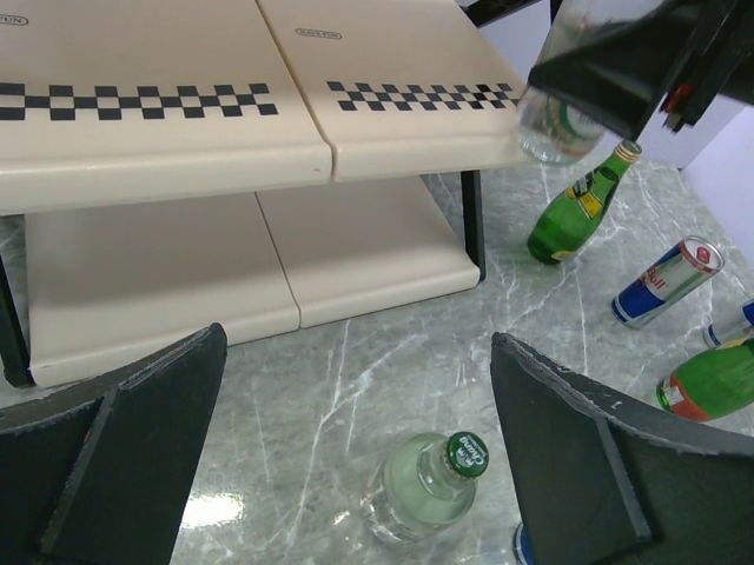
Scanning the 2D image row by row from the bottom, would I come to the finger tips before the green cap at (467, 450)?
no
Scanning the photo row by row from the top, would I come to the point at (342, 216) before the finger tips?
yes
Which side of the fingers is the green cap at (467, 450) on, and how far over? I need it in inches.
right 2.4
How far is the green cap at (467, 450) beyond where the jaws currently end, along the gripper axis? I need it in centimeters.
1.9
